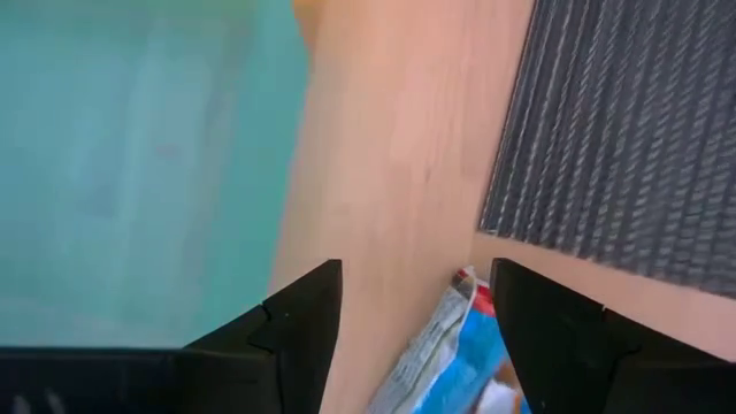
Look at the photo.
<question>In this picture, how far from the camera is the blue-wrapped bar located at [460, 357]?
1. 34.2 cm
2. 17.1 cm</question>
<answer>2</answer>
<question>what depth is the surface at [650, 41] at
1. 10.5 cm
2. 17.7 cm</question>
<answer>2</answer>
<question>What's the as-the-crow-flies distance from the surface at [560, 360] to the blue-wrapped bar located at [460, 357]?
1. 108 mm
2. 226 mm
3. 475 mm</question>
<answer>1</answer>
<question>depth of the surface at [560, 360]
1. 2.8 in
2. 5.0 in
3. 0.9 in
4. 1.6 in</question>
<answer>1</answer>
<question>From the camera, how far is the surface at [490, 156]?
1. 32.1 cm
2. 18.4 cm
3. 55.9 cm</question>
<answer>2</answer>
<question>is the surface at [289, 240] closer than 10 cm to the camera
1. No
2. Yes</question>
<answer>1</answer>
